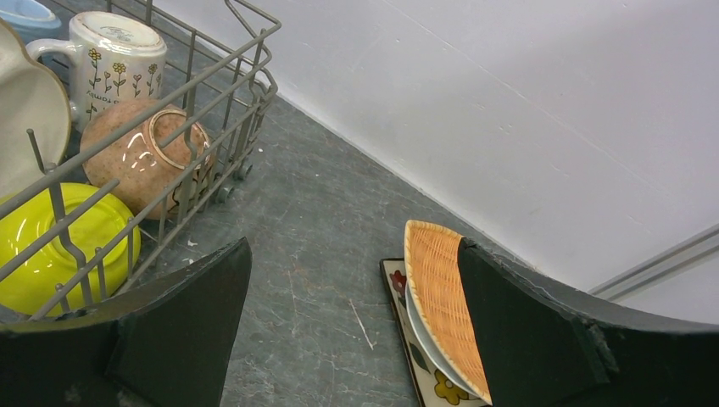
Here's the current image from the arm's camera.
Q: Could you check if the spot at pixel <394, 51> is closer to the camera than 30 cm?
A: Nope.
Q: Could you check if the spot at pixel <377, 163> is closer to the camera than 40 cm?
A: Nope.
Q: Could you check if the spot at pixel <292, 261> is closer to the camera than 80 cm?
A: Yep.
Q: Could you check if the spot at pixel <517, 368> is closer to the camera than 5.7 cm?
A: Nope.
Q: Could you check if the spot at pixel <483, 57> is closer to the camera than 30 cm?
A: Nope.
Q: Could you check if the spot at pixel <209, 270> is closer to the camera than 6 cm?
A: Nope.
